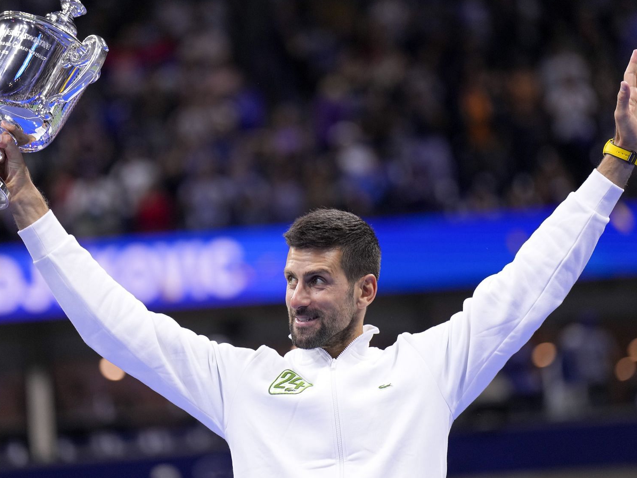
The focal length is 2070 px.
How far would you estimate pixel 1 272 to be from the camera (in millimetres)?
20795

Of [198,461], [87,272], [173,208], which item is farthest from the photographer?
[173,208]

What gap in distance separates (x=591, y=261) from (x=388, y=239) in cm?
199

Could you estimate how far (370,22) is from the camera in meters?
26.0

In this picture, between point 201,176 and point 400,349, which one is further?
point 201,176

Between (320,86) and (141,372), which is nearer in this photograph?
(141,372)

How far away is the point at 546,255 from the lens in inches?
214

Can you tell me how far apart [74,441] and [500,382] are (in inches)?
199

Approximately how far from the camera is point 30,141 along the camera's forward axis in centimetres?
574

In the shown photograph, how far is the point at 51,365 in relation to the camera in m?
23.5

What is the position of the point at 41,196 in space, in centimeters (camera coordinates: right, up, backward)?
(-73, 11, -548)

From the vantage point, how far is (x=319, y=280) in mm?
5415

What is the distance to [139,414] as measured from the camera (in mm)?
22680

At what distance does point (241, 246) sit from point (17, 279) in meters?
2.30

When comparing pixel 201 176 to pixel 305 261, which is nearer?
pixel 305 261

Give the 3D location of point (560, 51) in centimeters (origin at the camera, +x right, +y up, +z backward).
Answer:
(287, 222, -2459)

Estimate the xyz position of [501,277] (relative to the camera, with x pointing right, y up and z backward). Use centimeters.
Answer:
(49, -10, -556)

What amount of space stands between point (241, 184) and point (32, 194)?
15902 millimetres

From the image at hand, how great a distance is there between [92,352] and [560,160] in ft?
19.2

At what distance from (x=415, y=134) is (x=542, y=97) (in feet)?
5.63

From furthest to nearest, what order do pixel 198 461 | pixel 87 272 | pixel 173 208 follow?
pixel 173 208 → pixel 198 461 → pixel 87 272

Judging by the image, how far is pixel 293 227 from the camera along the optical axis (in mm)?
5551

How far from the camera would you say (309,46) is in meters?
26.3
